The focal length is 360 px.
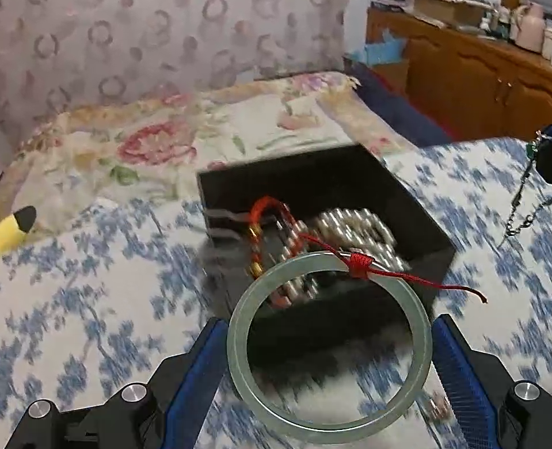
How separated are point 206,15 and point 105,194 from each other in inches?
54.05

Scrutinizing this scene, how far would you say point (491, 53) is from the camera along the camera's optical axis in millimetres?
1193

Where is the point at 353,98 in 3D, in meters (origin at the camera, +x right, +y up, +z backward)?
(0.267, 0.458, -1.200)

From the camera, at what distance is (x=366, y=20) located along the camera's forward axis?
6.436 feet

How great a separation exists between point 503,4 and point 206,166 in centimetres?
178.8

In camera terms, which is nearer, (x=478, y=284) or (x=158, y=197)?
(x=478, y=284)

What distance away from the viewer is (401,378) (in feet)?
0.593

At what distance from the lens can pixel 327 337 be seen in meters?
0.189

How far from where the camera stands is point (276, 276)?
5.22 inches

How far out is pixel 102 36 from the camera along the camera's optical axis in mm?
1552

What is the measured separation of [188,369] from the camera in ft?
0.290

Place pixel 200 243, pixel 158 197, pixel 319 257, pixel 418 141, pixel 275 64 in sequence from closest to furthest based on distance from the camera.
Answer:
pixel 319 257, pixel 200 243, pixel 158 197, pixel 418 141, pixel 275 64

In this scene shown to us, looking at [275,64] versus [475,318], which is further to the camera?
[275,64]

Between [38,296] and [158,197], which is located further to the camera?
[158,197]

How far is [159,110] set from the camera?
120.3cm

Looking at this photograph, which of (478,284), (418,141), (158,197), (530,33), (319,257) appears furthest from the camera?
(530,33)

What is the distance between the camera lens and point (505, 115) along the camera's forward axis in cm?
122.2

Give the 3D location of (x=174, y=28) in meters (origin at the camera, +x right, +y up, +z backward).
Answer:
(-0.595, 1.060, -1.678)

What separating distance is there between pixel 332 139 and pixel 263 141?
19.8cm

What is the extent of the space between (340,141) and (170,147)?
1.608 ft

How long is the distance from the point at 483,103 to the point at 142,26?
1763 millimetres

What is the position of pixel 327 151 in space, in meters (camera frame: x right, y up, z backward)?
(0.038, 0.055, -0.262)

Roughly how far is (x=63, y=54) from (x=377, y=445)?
211.8 cm
